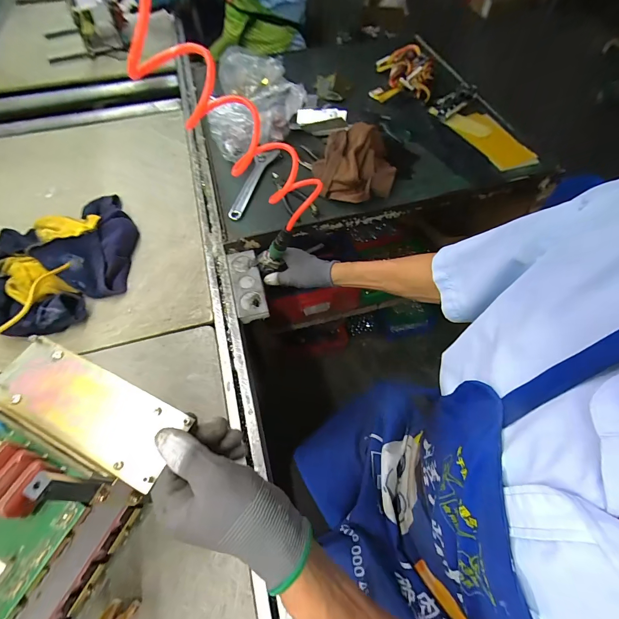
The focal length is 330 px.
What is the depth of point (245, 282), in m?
0.621
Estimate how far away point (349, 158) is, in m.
0.690
